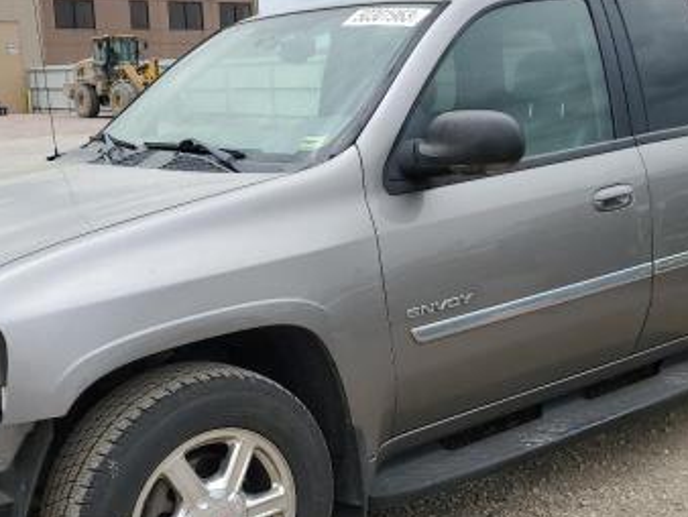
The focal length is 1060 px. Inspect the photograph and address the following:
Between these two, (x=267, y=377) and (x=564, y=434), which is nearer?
(x=267, y=377)

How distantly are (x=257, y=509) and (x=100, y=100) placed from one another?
3964 centimetres

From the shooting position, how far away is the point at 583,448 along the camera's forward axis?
4.29 meters

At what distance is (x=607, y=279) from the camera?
3686mm

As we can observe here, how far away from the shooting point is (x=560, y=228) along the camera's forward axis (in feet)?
11.5

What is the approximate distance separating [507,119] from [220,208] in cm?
88

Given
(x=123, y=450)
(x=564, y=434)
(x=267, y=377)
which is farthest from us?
(x=564, y=434)

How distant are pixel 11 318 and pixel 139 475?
1.63 feet

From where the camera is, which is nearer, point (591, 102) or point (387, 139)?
point (387, 139)

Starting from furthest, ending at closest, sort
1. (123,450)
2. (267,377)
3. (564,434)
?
(564,434), (267,377), (123,450)

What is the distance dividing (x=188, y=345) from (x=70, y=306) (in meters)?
0.45

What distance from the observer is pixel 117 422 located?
2.58 metres

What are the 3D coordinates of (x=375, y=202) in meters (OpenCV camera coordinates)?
(0.09, -0.16, 3.09)

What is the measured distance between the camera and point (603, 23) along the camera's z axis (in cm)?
390

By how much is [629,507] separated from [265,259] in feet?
5.82

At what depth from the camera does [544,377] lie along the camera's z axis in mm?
3623

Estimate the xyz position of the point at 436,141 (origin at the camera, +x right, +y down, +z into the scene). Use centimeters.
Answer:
(27, -34, 308)

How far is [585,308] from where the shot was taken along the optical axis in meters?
3.63

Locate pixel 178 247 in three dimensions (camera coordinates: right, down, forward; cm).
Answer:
(-42, -3, 271)

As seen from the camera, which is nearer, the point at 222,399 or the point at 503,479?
the point at 222,399

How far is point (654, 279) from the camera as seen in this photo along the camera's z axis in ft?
12.7

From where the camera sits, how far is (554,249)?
137 inches

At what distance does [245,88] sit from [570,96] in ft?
3.72
